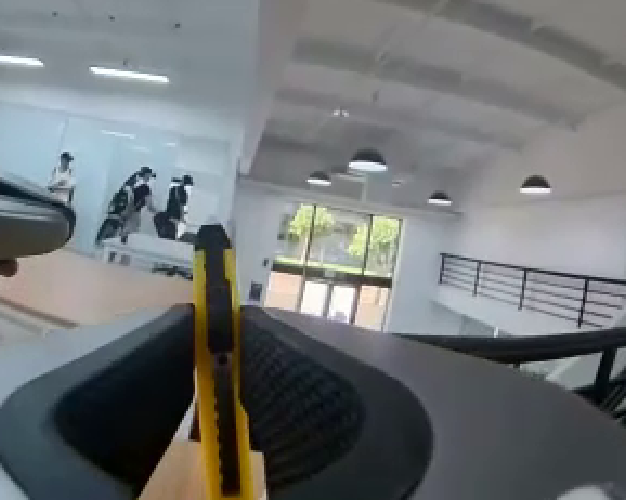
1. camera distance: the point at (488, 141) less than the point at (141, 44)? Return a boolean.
False
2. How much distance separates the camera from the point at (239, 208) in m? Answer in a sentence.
The distance from the camera to the point at (239, 208) is 6.7 m.
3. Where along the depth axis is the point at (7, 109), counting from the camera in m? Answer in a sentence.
The distance from the camera to the point at (7, 109) is 3.9 m.
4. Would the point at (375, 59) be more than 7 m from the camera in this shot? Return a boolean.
False
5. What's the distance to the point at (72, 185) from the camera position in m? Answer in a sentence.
The estimated depth of the point at (72, 185) from the camera is 4.4 m.
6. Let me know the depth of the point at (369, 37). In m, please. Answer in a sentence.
The point at (369, 37) sits 3.8 m from the camera.
